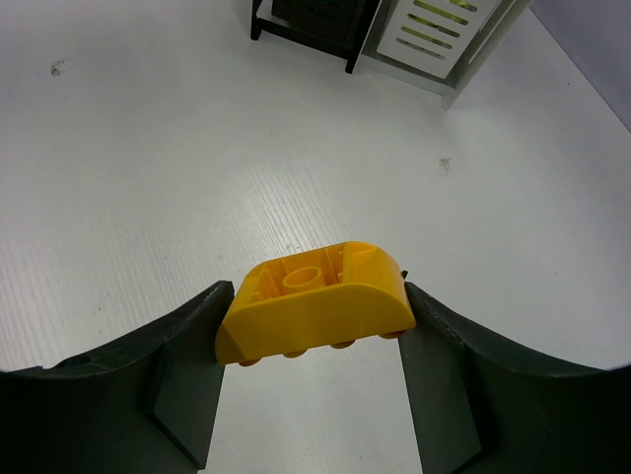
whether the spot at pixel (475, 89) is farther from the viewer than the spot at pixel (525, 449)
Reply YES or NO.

YES

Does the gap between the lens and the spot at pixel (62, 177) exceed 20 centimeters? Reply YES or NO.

YES

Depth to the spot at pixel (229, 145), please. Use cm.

33.1

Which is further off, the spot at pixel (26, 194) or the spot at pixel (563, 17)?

spot at pixel (563, 17)

